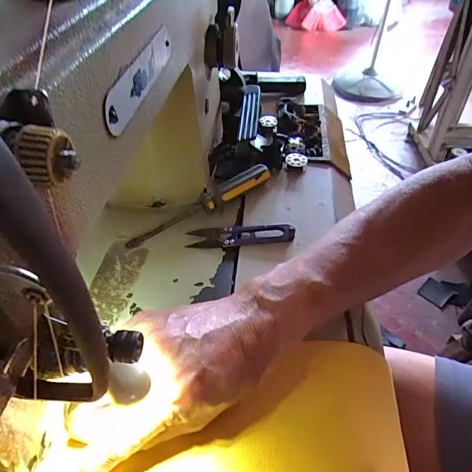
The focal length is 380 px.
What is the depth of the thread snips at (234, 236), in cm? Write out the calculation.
Edges: (186, 245), (294, 239)
Physical size across the line of sight ≈ 10.3 cm
Size in the image = √((294 - 186)² + (245 - 239)²) = 108 px
Depth = focal length × physical size / size in the image = 380 × 10.3 / 108 = 36.2 cm
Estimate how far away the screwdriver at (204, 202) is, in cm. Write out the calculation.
Edges: (125, 246), (268, 169)
Physical size across the line of sight ≈ 16.4 cm
Size in the image = √((268 - 125)² + (246 - 169)²) = 162 px
Depth = focal length × physical size / size in the image = 380 × 16.4 / 162 = 38.5 cm
